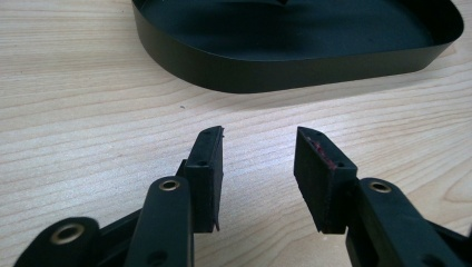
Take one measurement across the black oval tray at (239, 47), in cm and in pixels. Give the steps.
Physical size ≈ 23.6 cm
Edges: (145, 46), (445, 46)
Size in pixels = 445 - 145 = 300 px
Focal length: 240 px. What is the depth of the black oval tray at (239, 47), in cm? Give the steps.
Distance = focal length · physical size / size in pixels = 240 · 23.6 / 300 = 18.9 cm
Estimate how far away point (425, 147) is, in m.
0.171
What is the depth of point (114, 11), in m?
0.193
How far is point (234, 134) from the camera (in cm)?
15.0
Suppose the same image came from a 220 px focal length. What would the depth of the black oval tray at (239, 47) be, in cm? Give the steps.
Distance = focal length · physical size / size in pixels = 220 · 23.6 / 300 = 17.3 cm
